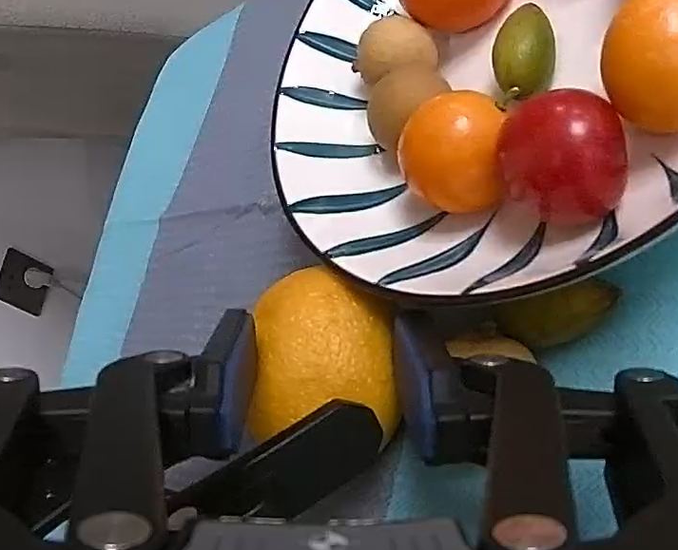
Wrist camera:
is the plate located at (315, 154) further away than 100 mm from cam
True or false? true
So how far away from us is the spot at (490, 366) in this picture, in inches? 4.0 in
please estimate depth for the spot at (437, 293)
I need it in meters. 0.152 m
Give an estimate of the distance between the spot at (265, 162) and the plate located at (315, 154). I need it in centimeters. 7.3 cm
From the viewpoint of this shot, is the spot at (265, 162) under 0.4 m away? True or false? true
